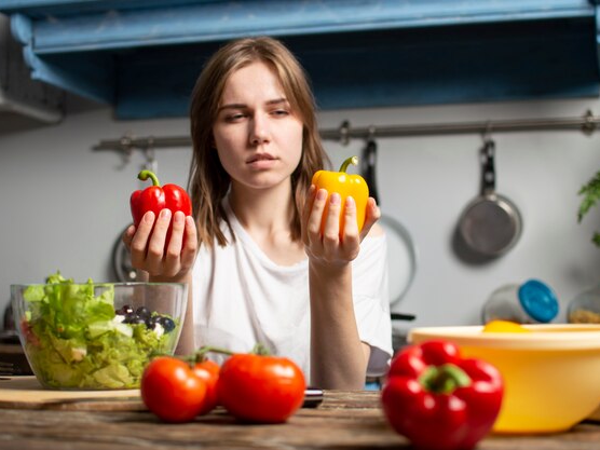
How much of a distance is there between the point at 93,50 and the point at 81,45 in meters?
0.04

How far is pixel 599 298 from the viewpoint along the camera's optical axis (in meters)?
2.29

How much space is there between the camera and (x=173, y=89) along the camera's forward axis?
2.80 metres

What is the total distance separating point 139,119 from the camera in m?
2.84

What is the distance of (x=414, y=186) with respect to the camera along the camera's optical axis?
8.40 ft

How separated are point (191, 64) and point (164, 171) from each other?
359 millimetres

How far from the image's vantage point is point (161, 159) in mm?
2811

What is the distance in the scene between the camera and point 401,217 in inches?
101

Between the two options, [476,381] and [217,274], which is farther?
[217,274]

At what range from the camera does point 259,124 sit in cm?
160

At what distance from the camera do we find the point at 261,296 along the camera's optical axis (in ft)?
5.71

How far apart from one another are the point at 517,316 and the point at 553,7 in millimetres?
829

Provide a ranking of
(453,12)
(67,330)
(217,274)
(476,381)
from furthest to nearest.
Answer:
(453,12)
(217,274)
(67,330)
(476,381)

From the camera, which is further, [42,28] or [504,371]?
[42,28]

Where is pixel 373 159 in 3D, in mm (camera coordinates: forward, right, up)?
(2571, 223, 198)

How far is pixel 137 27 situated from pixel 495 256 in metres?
1.21

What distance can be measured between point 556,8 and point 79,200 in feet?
5.44

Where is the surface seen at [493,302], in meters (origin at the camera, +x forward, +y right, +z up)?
(2.41, 0.55, -0.22)

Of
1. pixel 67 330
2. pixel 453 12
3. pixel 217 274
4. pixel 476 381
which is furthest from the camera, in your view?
pixel 453 12

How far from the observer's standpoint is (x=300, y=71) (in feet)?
5.75

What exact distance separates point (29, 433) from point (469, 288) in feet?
6.09

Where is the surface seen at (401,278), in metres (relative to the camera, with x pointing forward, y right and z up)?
(2.52, 0.30, -0.16)

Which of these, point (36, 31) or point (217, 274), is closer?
point (217, 274)
